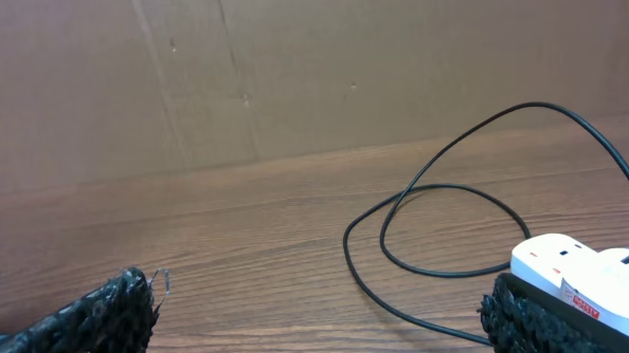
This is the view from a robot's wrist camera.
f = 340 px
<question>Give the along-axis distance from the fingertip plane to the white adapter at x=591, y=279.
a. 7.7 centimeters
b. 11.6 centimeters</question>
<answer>b</answer>
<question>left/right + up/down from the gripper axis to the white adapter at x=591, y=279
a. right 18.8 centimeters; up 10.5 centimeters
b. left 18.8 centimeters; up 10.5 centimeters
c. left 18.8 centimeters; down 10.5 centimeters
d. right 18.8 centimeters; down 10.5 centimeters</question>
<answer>d</answer>
